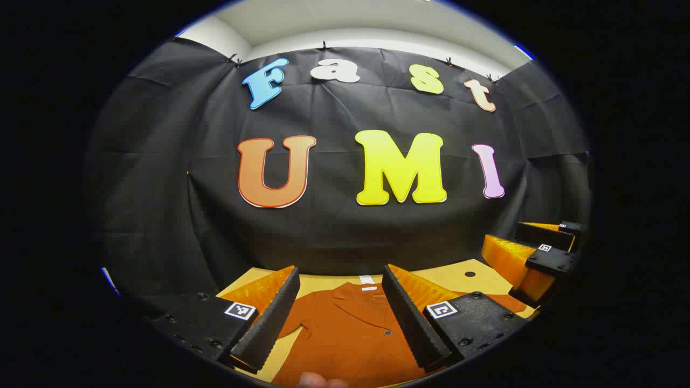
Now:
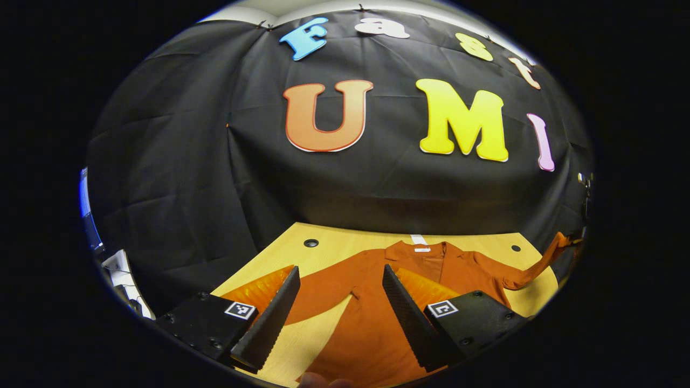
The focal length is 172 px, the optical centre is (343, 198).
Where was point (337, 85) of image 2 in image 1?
[285, 141]
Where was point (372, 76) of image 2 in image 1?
[316, 130]
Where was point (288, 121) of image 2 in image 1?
[240, 176]
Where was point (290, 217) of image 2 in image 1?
[247, 262]
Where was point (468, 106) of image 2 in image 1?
[404, 154]
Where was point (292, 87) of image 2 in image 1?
[246, 140]
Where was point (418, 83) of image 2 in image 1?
[357, 136]
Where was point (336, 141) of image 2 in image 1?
[281, 198]
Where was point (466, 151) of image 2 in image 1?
[401, 199]
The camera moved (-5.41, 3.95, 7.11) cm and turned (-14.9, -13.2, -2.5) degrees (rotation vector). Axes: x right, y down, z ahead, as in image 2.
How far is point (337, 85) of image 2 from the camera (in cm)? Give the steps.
Same point in image 1: (285, 141)
Lens distortion: too large to triangulate
Depth by eye ≈ 45.9 cm
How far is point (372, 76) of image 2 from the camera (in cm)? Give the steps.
Same point in image 1: (316, 130)
Lens distortion: too large to triangulate
Depth by eye ≈ 42.7 cm
